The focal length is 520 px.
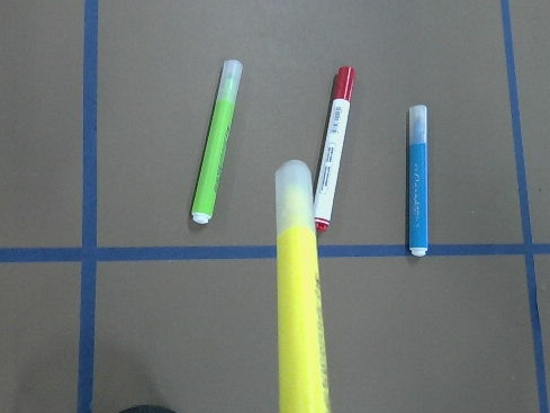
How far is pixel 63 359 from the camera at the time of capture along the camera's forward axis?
0.37 metres

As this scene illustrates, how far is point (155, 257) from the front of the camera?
1.318ft

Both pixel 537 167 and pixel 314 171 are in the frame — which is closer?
pixel 314 171

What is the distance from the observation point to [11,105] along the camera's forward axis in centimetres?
38.5

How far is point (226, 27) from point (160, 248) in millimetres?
195

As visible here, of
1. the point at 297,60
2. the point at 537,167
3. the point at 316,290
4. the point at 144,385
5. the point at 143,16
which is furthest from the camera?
the point at 537,167

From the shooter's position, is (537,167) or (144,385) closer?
(144,385)

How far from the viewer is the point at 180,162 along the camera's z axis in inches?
16.42

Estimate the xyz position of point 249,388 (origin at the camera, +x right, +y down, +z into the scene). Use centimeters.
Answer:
(-2.0, 14.3, 40.9)

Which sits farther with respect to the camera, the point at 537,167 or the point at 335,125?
the point at 537,167

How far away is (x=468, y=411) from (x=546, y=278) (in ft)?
0.50

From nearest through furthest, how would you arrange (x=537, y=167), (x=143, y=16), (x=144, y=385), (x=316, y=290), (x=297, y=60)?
(x=316, y=290) → (x=144, y=385) → (x=143, y=16) → (x=297, y=60) → (x=537, y=167)

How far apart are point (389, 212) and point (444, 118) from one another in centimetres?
11.1

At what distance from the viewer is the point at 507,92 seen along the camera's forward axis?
525mm

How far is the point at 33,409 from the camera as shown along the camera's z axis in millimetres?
362

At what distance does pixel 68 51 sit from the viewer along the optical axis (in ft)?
1.32

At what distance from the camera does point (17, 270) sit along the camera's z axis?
1.219 ft

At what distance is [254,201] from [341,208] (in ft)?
0.26

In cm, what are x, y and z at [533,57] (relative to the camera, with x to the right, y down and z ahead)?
(26.8, -15.4, 54.1)

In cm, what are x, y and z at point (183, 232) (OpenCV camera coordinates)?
(-7.2, 2.0, 41.0)

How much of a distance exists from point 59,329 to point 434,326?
1.020 feet

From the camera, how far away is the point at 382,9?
0.49m

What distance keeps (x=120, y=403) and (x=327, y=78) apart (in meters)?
0.32
